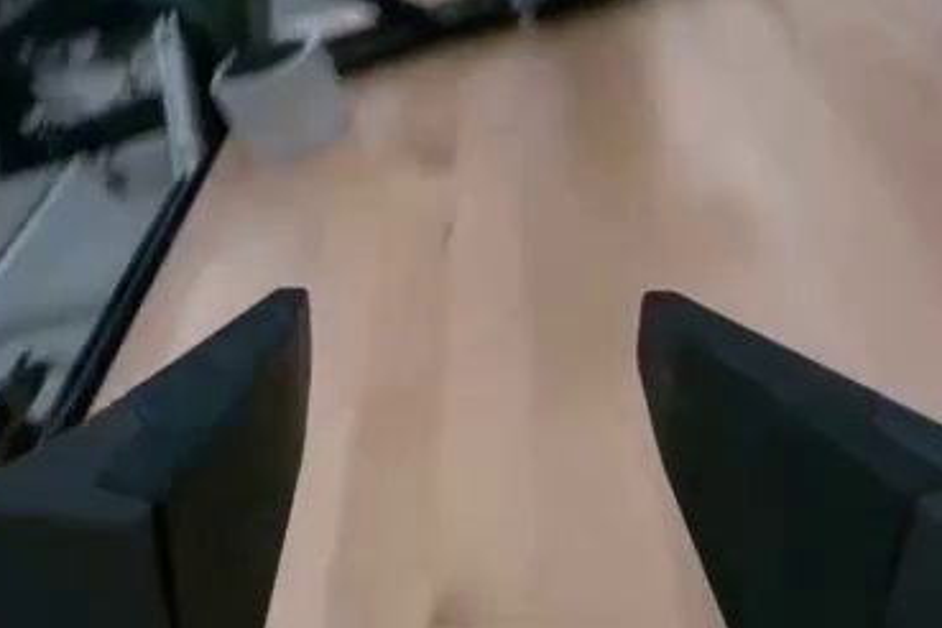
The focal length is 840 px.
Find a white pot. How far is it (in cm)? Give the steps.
Location: (282, 103)
Opposite edges: (226, 117), (343, 88)
Apparent span = √((343 - 226)² + (117 - 88)²) = 121 px
Physical span ≈ 9.7 cm
Depth = focal length × physical span / apparent span = 840 × 9.7 / 121 = 67.3 cm
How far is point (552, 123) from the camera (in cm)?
58.6
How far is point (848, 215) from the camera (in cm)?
41.2
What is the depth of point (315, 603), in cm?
34.3
